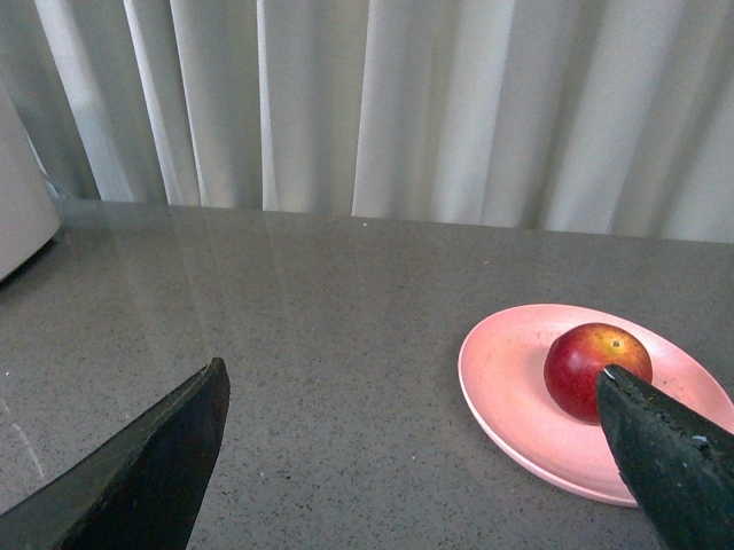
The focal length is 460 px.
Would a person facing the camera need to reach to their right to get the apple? no
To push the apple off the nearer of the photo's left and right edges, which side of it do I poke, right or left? left
